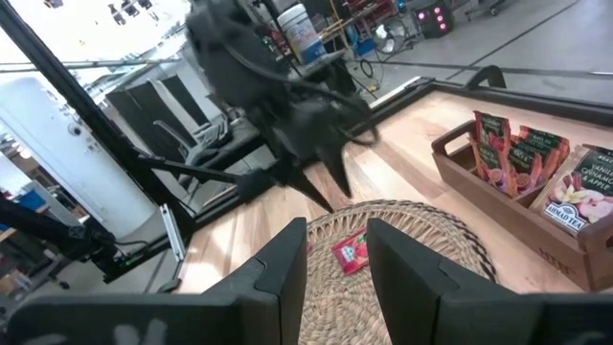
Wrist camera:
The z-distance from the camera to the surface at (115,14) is 144.0 inches.
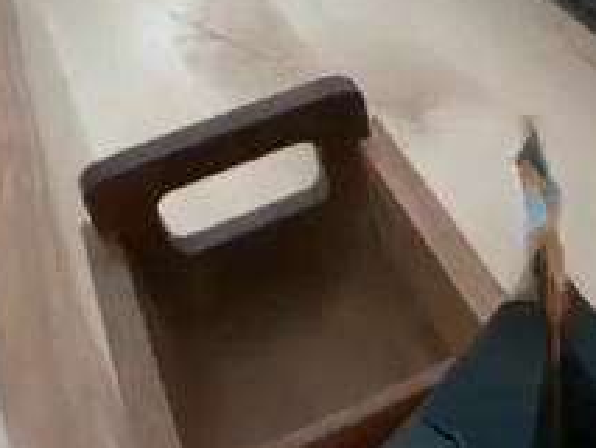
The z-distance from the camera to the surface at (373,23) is 14.0 inches.
